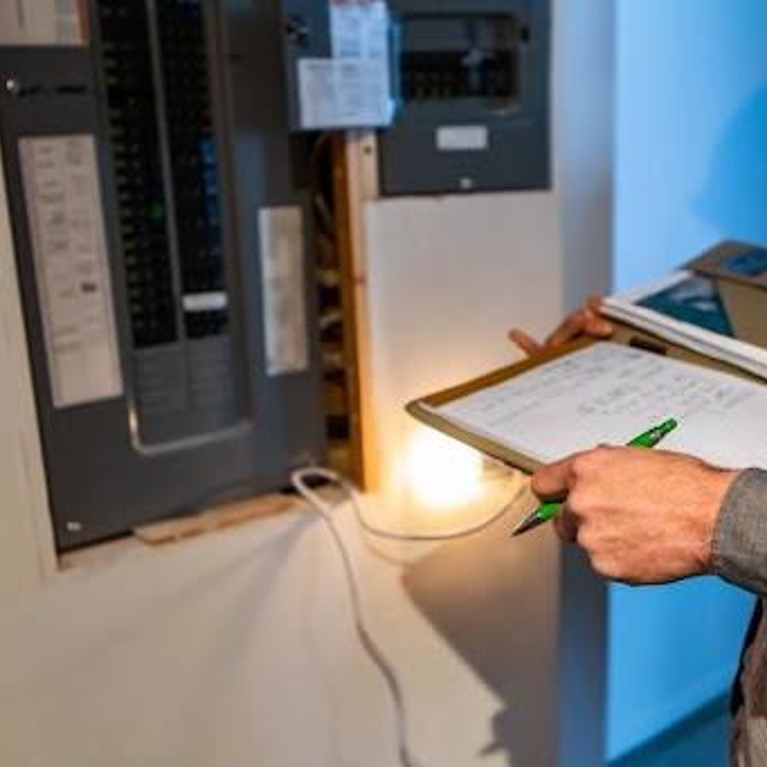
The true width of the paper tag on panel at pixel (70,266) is 62 mm.
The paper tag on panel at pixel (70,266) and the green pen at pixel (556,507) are 507 mm apart.
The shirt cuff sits 942 mm from the camera.
